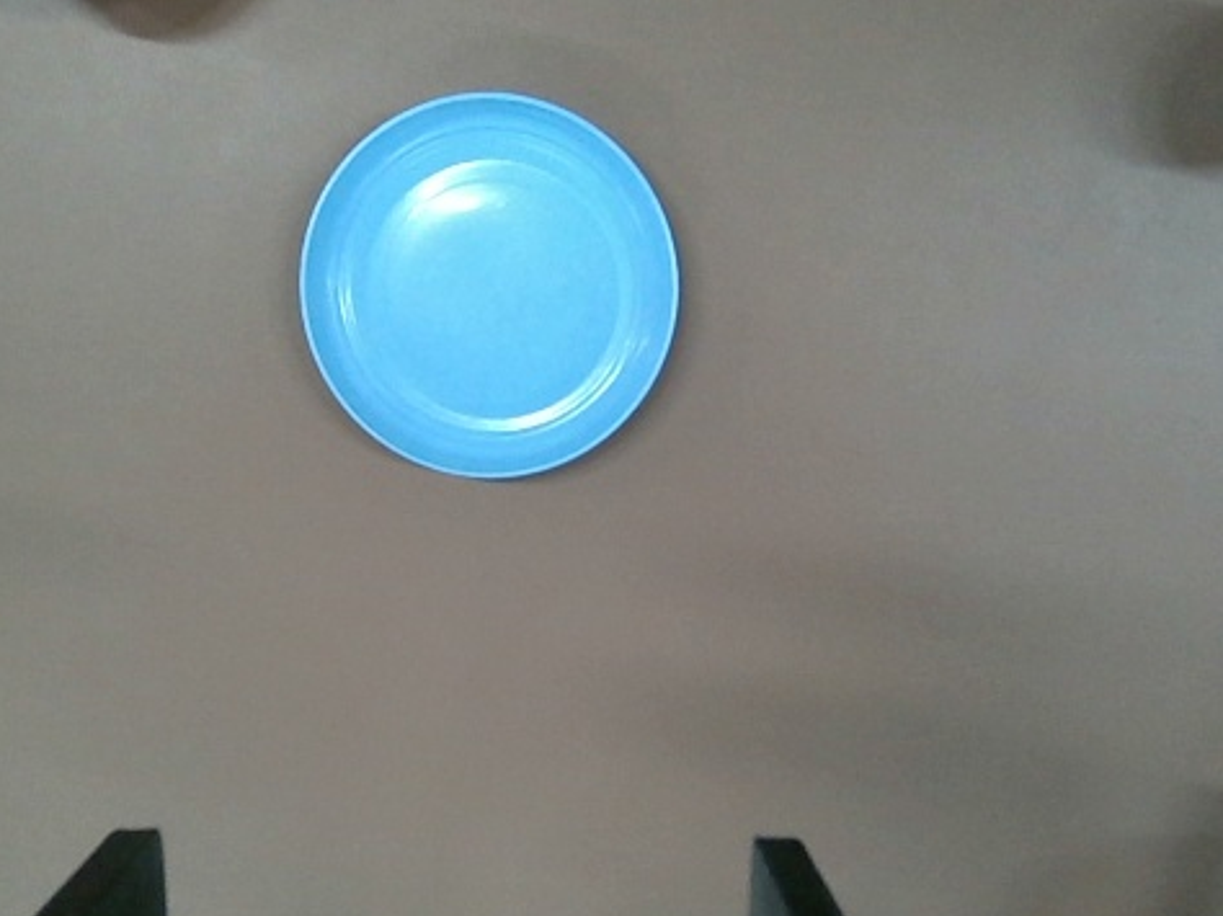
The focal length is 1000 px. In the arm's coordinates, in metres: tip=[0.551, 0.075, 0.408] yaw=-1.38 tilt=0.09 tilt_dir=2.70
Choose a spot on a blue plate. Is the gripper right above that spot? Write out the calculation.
Blue plate: at (488, 287)
Going straight down, the gripper lands at: (544, 470)
Offset right in the picture ≈ -0.029 m
Offset up in the picture ≈ 0.098 m
Picture right, in the arm's axes = (cos(yaw), sin(yaw)) = (cos(-1.38), sin(-1.38)) = (0.190, -0.982)
Picture up, in the arm's axes = (-sin(yaw), cos(yaw)) = (0.982, 0.190)
Move = offset right * picture right + offset up * picture up = -0.029 * (0.190, -0.982) + 0.098 * (0.982, 0.190) = (0.091, 0.047) m
Goal = tip + move = (0.551, 0.075) + (0.091, 0.047) = (0.642, 0.122) m
Distance to move = sqrt(0.091^2 + 0.047^2) = 0.102 m
Lined up (within 0.02 m)? 0.102 >= 0.02, so no
